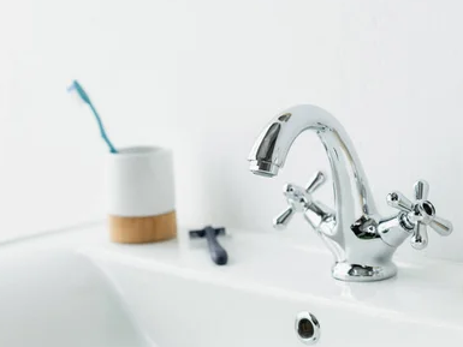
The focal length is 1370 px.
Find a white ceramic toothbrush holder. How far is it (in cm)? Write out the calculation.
Location: (141, 195)
Edge pixels: (138, 147), (142, 241)
Apparent size = √((142 - 138)² + (241 - 147)²) = 94 px
Real size ≈ 9.4 cm
Distance = focal length × real size / apparent size = 1370 × 9.4 / 94 = 137.0 cm
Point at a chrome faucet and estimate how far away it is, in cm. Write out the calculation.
Location: (350, 198)
Edge pixels: (268, 124), (396, 268)
Apparent size = √((396 - 268)² + (268 - 124)²) = 193 px
Real size ≈ 16.8 cm
Distance = focal length × real size / apparent size = 1370 × 16.8 / 193 = 119.3 cm
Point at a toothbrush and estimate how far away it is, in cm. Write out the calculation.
Location: (96, 115)
Edge pixels: (73, 81), (116, 151)
Apparent size = √((116 - 73)² + (151 - 81)²) = 82 px
Real size ≈ 8.3 cm
Distance = focal length × real size / apparent size = 1370 × 8.3 / 82 = 138.7 cm
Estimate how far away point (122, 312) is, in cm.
132.3
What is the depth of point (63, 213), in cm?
166.0
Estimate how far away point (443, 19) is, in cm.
117.4
